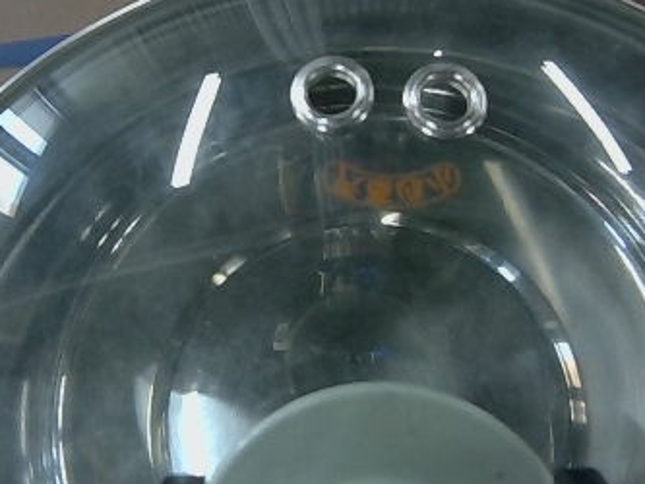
Tell me the distance between the camera and the point at (x=363, y=471). Answer in millimetres. Number only.
148
From where this photo was taken, how far away is the point at (x=368, y=0)? Answer in millimetres. Number only.
189
Of the point at (x=434, y=430) and the point at (x=640, y=90), which has the smaller depth?
point at (x=434, y=430)
